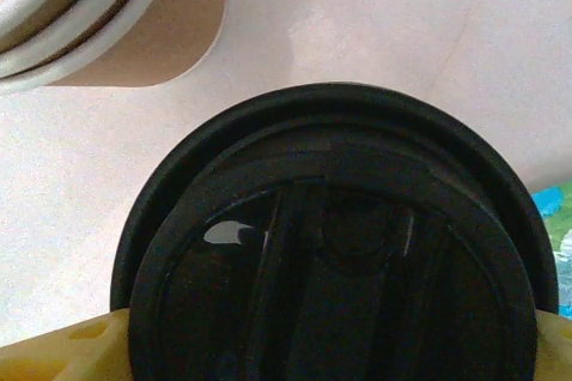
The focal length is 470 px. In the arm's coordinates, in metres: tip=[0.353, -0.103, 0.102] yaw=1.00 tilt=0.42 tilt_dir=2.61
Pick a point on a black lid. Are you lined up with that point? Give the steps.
Black lid: at (332, 298)
Spot straight below the gripper: (330, 335)
Error right in the picture ≈ 0.000 m
Error up in the picture ≈ 0.012 m
Picture right, in the arm's axes = (cos(yaw), sin(yaw)) = (cos(1.00), sin(1.00)) = (0.540, 0.841)
Picture up, in the arm's axes = (-sin(yaw), cos(yaw)) = (-0.841, 0.540)
Move = error right × picture right + error up × picture up = 0.000 × (0.540, 0.841) + 0.012 × (-0.841, 0.540) = (-0.010, 0.006) m
Target = tip + move = (0.353, -0.103) + (-0.010, 0.006) = (0.343, -0.097) m
Length of the move = √((-0.010)² + 0.006²) = 0.012 m
Lined up (within 0.02 m)? 0.012 < 0.02, so yes
